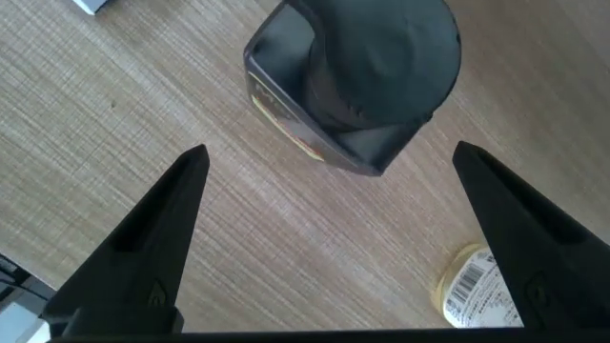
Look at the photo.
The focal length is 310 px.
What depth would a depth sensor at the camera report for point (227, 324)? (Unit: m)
0.189
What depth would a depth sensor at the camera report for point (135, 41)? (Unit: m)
0.166
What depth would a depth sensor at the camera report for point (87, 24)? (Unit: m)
0.161
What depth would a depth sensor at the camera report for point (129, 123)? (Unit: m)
0.168
